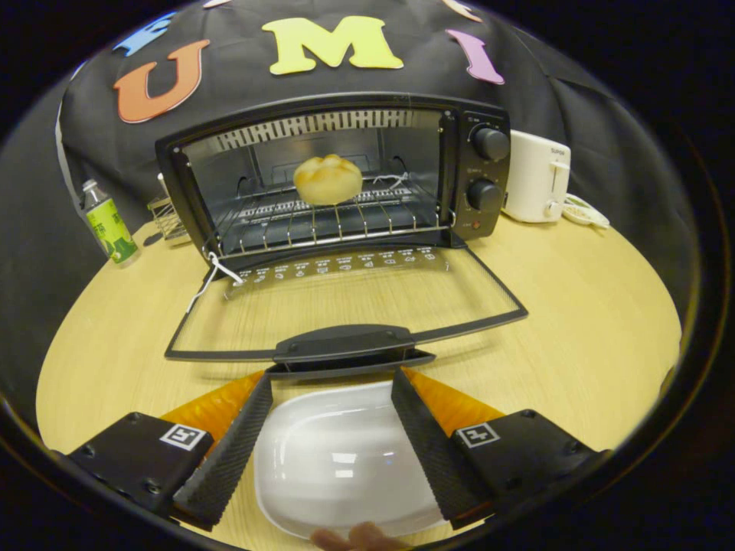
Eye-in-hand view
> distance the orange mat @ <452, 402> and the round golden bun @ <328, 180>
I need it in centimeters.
About 21.1 cm apart.
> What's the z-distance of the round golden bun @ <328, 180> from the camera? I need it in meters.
That's 0.207 m.
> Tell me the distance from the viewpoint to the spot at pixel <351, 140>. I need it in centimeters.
It's about 34.2 cm away.
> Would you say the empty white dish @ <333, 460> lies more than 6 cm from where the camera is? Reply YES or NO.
YES
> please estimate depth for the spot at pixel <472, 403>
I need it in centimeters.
The depth is 9.5 cm.
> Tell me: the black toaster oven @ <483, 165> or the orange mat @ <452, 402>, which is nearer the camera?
The orange mat is closest.
